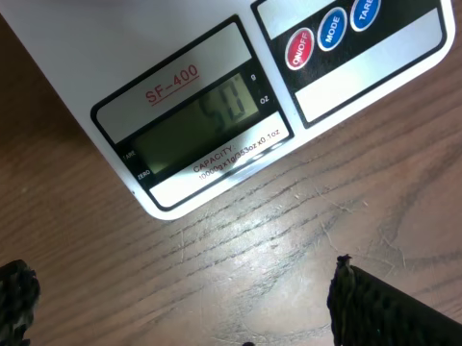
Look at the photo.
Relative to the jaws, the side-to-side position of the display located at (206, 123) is 0.9 cm to the right.
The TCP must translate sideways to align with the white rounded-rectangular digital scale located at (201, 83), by 0.7 cm to the right.
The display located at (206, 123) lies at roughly 13.0 cm from the camera.
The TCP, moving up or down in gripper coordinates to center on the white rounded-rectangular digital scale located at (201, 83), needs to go 5.0 cm up.
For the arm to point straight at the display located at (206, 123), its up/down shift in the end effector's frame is 3.3 cm up.
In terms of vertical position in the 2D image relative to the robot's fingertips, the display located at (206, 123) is further up.
